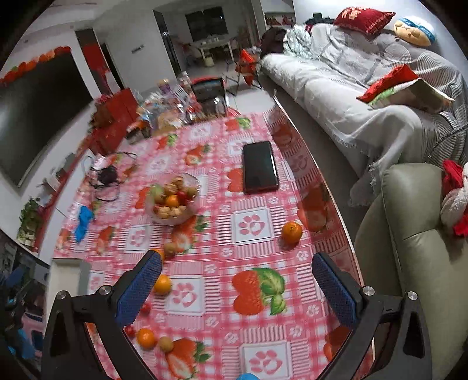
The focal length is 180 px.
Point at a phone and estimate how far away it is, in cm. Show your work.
Position in the image: (260, 173)
Endpoints: (243, 168), (275, 165)
Size in the image = √((275 - 243)² + (168 - 165)²) = 32 px
Actual size ≈ 7.4 cm
Depth = focal length · actual size / size in the image = 180 · 7.4 / 32 = 41.6 cm
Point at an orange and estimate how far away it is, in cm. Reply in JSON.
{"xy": [291, 231], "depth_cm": 27.9}
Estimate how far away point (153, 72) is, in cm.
322.9
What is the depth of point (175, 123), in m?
0.78
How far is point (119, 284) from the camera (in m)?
0.07
